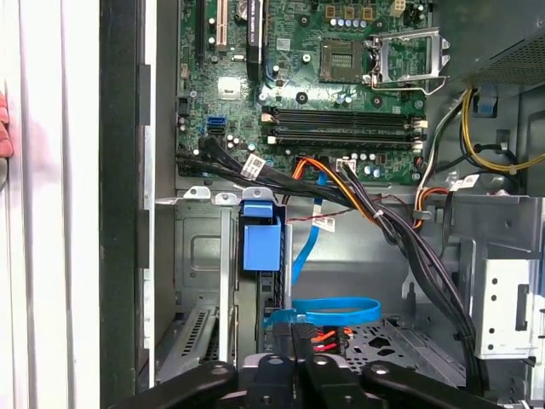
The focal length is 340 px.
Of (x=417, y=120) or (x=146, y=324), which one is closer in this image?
(x=146, y=324)

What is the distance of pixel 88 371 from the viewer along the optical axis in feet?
1.155

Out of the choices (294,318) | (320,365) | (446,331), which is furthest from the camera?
(446,331)

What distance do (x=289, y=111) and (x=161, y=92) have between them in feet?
0.395

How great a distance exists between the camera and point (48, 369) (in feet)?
1.147

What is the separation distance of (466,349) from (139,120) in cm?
25.2

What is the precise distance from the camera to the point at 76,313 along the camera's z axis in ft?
1.145

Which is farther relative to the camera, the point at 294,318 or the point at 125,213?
the point at 294,318

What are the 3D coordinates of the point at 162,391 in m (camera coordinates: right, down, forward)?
(-0.031, 0.052, 0.095)

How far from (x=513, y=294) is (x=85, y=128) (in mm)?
384

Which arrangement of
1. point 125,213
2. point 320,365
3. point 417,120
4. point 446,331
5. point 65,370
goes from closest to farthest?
1. point 320,365
2. point 125,213
3. point 446,331
4. point 417,120
5. point 65,370

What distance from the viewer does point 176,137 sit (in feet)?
1.051

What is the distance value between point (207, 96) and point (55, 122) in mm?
158

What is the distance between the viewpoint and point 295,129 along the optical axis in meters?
0.323

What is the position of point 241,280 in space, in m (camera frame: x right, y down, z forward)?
(-0.017, 0.043, 0.199)

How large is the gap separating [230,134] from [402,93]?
0.175m

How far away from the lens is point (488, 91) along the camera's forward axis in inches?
13.30

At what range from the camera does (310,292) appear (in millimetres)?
360

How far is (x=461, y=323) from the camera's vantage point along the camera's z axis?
23.0 cm

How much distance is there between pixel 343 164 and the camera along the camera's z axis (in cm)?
31.0

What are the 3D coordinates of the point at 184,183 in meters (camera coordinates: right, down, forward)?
(-0.085, -0.025, 0.336)

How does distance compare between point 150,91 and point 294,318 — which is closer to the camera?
point 150,91

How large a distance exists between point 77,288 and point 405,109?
0.381m
